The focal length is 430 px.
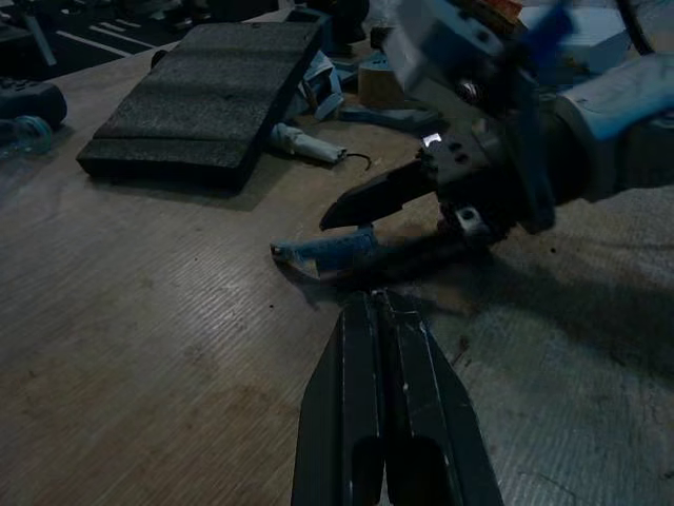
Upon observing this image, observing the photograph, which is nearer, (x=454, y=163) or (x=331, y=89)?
(x=454, y=163)

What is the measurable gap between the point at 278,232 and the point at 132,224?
0.093 metres

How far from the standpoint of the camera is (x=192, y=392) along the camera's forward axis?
179mm

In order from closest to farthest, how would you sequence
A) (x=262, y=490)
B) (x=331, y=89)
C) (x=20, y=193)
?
1. (x=262, y=490)
2. (x=20, y=193)
3. (x=331, y=89)

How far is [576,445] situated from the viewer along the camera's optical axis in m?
0.159

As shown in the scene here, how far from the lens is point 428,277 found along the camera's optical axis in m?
0.226

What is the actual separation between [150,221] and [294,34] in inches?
9.86

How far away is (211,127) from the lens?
1.034ft

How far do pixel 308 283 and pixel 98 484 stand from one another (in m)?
0.122

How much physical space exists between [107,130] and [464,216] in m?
0.270

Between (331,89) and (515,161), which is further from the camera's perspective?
(331,89)

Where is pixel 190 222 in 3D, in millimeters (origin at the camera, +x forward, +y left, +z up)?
(269, 93, 18)

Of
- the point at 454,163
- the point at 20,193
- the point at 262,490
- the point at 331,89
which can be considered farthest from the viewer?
the point at 331,89

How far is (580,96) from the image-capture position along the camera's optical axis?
188 millimetres

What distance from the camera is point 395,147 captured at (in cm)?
34.6

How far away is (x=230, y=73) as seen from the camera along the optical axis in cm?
36.5

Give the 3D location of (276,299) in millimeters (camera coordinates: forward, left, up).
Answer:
(220, 32, -24)

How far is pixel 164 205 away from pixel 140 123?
82mm

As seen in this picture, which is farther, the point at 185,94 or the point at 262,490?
the point at 185,94

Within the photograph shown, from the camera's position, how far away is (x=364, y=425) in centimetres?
7.1

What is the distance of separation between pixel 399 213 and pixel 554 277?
97 millimetres

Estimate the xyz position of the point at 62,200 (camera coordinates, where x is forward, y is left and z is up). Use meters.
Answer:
(0.289, 0.186, 0.034)

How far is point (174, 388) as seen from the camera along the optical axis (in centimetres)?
18.1
